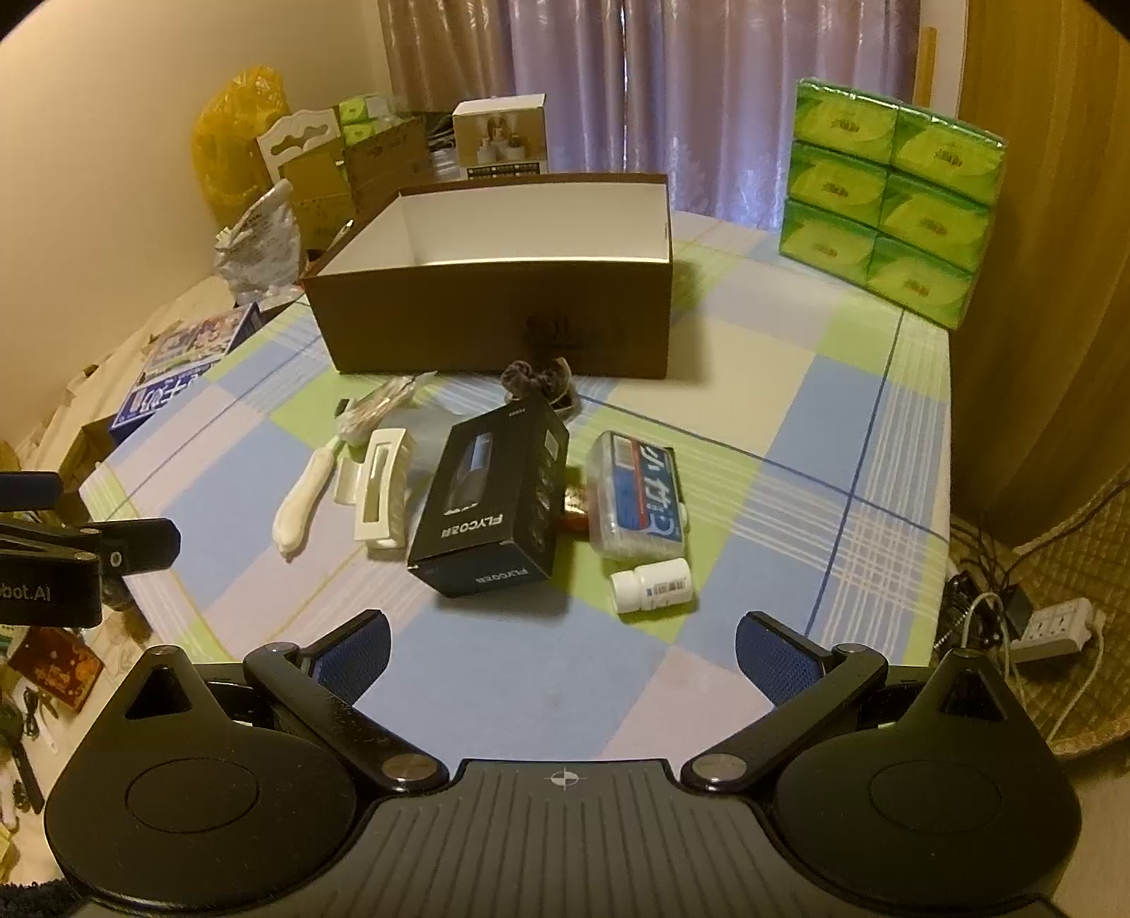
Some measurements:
Q1. Depth of the box at (492, 508) from the viewer? (in inches) Round it.
A1. approximately 12 in

Q2. To grasp the box at (492, 508), what opening width is needed? (in inches) Round it.
A2. approximately 4 in

